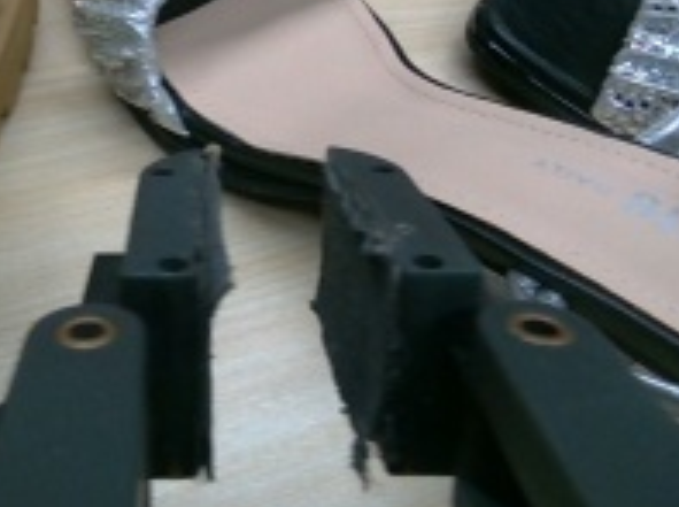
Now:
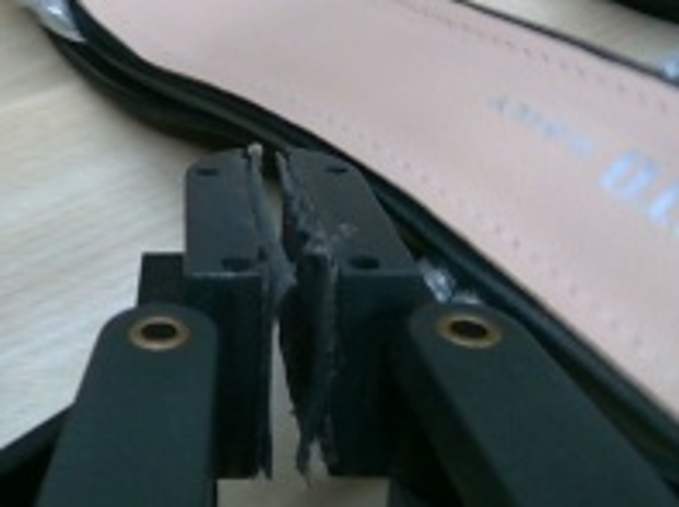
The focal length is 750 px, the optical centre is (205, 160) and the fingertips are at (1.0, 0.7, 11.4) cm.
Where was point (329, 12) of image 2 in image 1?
[386, 109]
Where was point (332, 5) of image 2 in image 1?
[386, 104]
